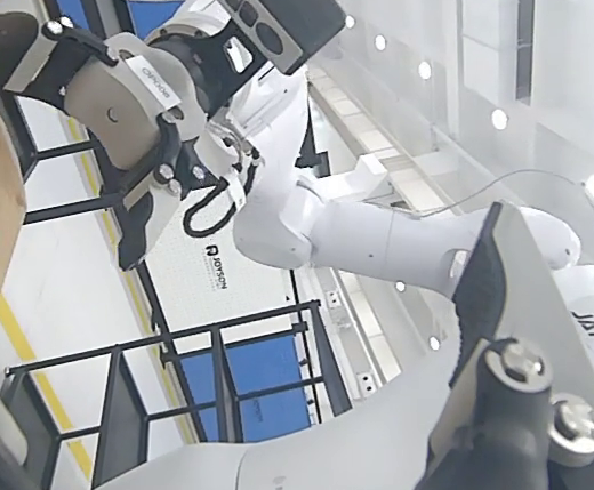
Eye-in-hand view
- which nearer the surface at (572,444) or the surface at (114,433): The surface at (572,444).
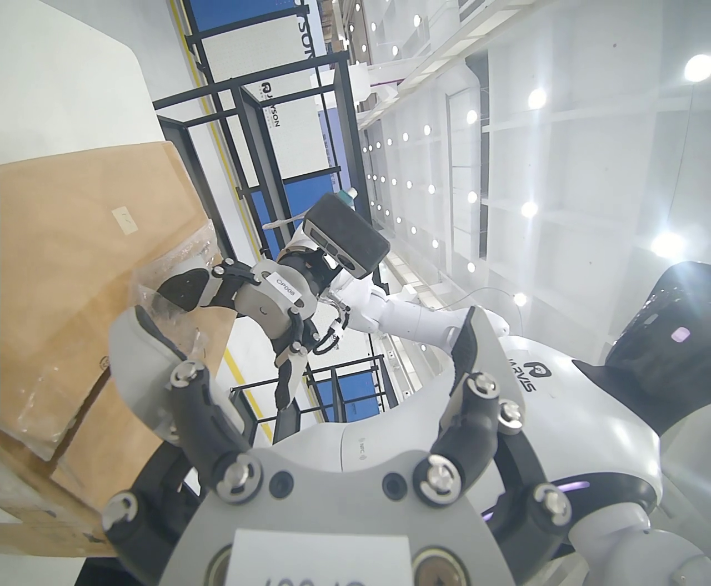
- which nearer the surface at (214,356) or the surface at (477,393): The surface at (477,393).
